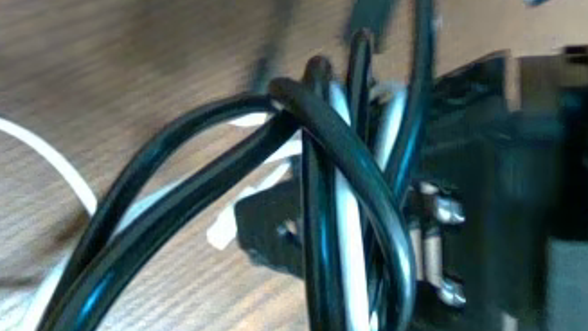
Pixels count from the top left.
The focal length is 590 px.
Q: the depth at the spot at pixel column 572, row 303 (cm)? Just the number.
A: 10.6
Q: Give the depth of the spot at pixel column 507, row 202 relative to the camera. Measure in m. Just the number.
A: 0.113
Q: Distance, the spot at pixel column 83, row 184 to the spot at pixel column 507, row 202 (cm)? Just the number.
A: 16.1
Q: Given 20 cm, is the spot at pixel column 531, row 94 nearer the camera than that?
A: yes
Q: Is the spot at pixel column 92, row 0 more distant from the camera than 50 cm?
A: no
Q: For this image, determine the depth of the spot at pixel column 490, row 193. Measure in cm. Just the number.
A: 11.4
